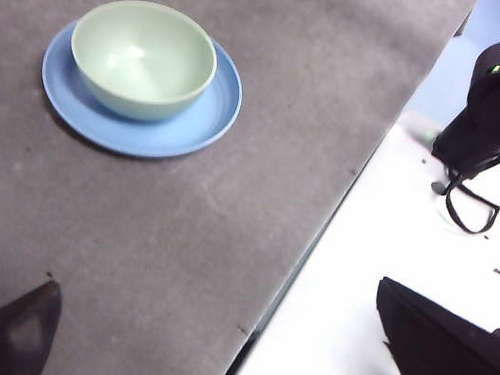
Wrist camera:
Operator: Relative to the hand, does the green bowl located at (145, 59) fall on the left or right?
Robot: left
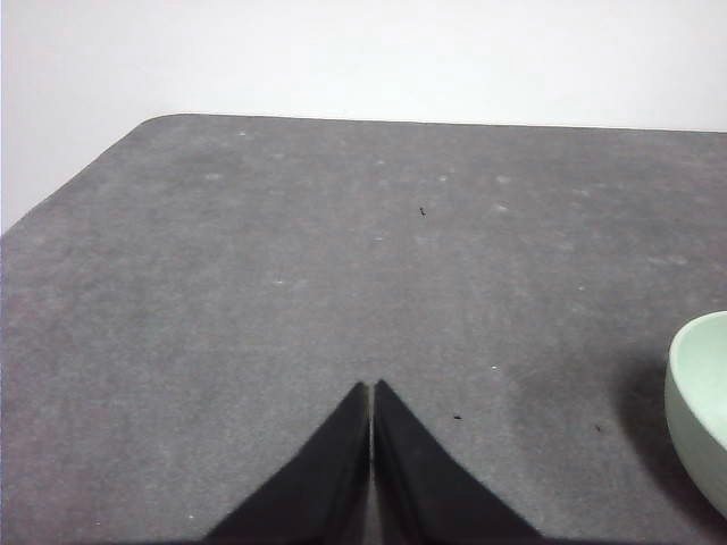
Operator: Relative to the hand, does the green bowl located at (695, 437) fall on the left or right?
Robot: right
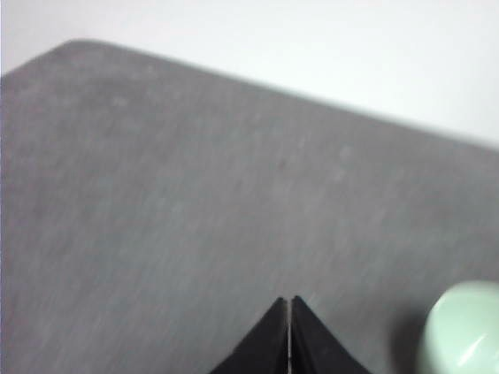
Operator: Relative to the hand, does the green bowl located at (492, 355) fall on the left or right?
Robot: right
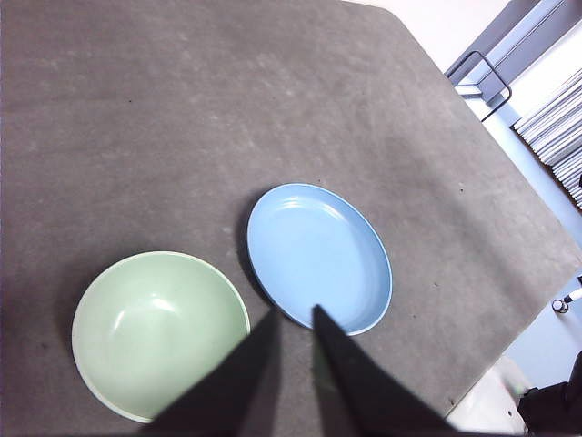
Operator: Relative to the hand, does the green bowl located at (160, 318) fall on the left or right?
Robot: left
